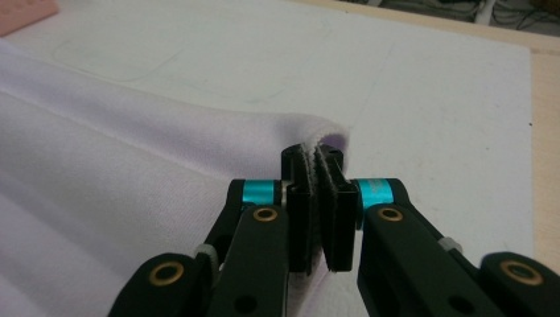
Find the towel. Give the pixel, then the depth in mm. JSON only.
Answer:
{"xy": [134, 173], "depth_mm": 190}

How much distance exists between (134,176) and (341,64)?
20.9 cm

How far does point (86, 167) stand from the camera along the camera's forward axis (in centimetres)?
19.5

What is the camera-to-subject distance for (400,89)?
0.253 metres

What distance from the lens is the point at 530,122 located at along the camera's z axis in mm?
223

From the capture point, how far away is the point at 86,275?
16.2cm

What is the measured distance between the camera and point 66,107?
0.241 meters

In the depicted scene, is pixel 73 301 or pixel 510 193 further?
pixel 510 193

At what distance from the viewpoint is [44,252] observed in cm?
17.2

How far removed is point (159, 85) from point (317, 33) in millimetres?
179

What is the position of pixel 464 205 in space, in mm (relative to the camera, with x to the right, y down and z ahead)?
(117, 29, 180)

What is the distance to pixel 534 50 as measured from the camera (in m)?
0.282

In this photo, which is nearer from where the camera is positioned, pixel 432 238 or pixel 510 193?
pixel 432 238

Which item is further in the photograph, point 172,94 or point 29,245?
point 172,94

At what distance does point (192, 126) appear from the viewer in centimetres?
18.7

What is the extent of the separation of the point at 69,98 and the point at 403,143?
0.900 ft

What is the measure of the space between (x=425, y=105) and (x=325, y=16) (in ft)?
0.585

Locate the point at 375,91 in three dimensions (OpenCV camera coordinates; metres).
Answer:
(0.085, -0.060, 0.252)
